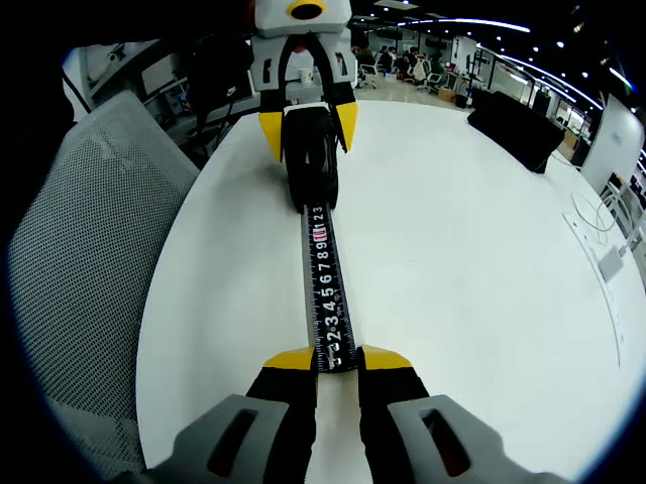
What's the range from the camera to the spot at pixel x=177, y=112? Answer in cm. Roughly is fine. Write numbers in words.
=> eighty-five centimetres
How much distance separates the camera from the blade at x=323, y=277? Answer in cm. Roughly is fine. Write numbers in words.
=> fifteen centimetres
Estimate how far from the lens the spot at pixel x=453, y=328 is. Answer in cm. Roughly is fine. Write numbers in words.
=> thirteen centimetres
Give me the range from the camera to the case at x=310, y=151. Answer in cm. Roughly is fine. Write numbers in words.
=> sixteen centimetres
